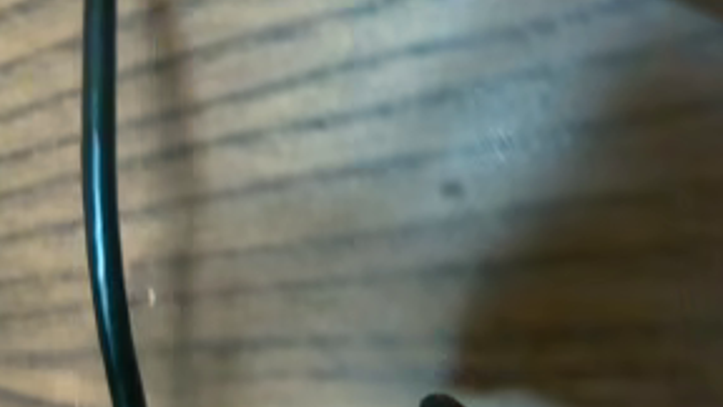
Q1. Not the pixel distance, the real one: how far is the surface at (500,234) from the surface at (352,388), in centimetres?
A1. 3.1

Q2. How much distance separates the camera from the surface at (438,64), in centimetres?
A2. 11.1

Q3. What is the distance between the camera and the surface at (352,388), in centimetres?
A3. 12.2

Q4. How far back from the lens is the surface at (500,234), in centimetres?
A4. 11.2

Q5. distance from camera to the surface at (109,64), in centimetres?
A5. 11.7

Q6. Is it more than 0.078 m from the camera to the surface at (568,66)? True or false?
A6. true

